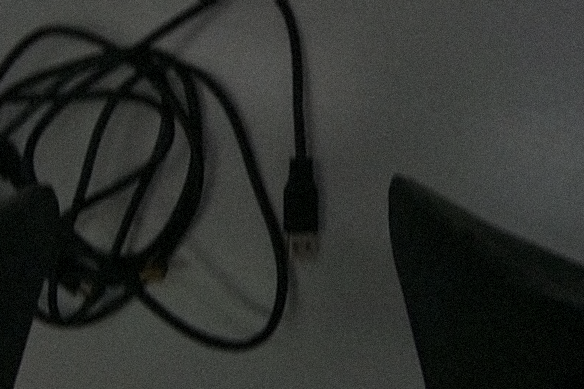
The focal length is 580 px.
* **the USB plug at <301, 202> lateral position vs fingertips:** 35 mm right
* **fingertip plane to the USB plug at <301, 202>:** 63 mm
